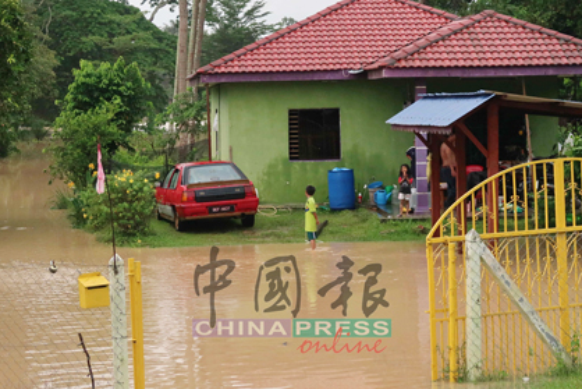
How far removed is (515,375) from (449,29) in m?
14.5

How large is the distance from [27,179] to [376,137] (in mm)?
20941

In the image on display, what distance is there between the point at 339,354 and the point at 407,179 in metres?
11.1

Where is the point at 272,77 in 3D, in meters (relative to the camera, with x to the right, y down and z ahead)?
(-0.46, -2.84, 21.99)

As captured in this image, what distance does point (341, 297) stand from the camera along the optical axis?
12.9 meters

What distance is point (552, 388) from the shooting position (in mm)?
7827

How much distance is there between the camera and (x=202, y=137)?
97.7 ft

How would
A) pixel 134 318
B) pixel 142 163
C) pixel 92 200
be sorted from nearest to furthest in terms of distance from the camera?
pixel 134 318 < pixel 92 200 < pixel 142 163

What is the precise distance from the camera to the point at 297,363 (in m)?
9.54

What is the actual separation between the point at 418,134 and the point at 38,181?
24389 mm

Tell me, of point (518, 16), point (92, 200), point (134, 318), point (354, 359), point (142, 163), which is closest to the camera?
point (134, 318)

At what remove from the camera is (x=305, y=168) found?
2257 centimetres

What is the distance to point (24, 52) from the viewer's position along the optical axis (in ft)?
63.0

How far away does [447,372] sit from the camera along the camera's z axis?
8665 mm

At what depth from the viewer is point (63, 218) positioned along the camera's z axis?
77.8 ft

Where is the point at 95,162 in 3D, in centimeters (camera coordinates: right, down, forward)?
(-511, -84, 2362)

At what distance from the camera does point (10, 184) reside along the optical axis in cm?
3588

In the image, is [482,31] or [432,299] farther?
[482,31]

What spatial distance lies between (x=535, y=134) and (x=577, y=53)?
2223 mm

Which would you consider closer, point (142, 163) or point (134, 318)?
point (134, 318)

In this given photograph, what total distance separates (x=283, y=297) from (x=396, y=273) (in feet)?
7.72

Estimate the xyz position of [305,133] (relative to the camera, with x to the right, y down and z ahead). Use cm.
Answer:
(36, -153, 2264)

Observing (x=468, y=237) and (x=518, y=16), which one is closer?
(x=468, y=237)
